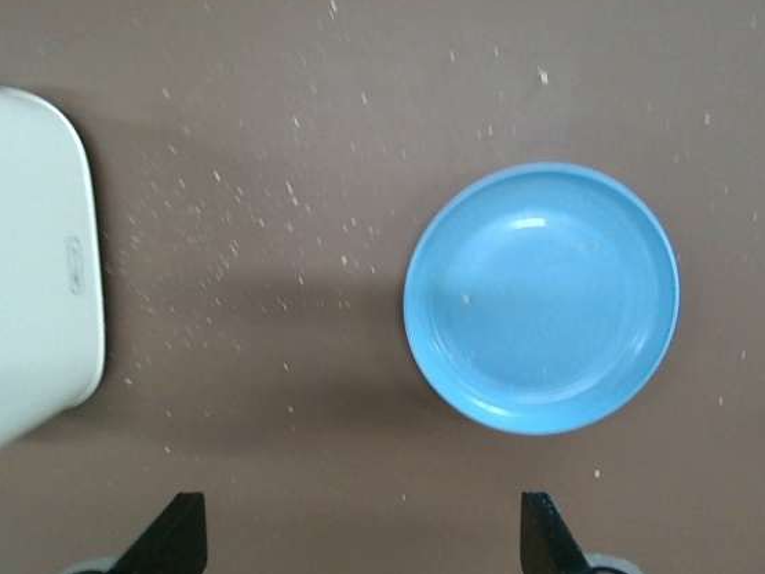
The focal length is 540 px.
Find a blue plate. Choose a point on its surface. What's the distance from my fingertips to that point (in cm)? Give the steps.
Where the fingertips would meet: at (365, 503), depth ≈ 16.4 cm
Blue plate: at (542, 300), depth ≈ 40.2 cm
Forward = object depth - fingertip depth = 40.2 - 16.4 = 23.8 cm
Right of the fingertips ≈ 11.8 cm
Down from the fingertips ≈ -6.3 cm
Distance = √(forward² + right² + down²) = √(23.8² + 11.8² + (-6.3)²) = 27.3 cm
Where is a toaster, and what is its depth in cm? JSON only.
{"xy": [17, 268], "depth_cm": 30.7}
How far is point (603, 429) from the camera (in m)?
0.43
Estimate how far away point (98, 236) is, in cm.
40.0
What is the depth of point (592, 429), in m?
0.43
